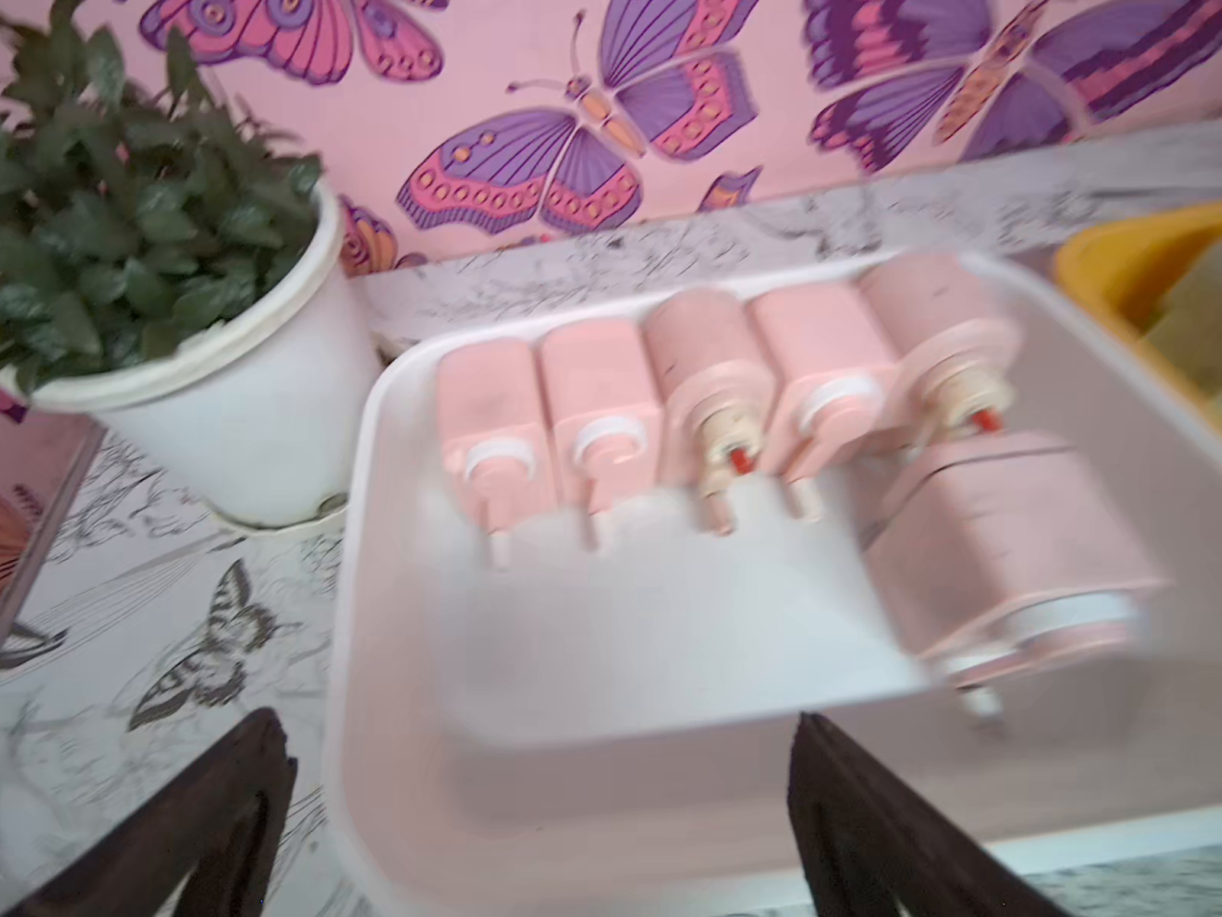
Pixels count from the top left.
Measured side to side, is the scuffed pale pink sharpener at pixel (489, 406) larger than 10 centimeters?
No
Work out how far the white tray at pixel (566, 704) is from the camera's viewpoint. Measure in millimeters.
242 millimeters
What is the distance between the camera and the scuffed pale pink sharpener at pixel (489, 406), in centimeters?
25.0 centimeters
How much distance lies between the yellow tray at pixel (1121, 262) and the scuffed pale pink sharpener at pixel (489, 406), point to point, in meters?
0.353 meters
